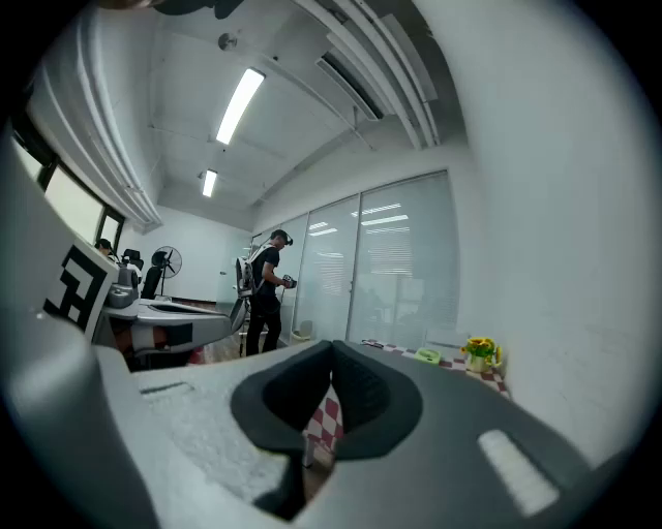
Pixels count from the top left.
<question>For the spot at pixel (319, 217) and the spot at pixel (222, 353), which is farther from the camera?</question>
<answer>The spot at pixel (319, 217), I'd say.</answer>
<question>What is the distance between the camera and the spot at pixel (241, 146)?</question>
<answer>It's roughly 2.29 m from the lens.</answer>
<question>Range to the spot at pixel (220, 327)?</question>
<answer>About 0.14 m.</answer>
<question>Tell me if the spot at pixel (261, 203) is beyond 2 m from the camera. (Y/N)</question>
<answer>Y</answer>
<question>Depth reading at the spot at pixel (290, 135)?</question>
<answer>Maybe 2.17 m.</answer>
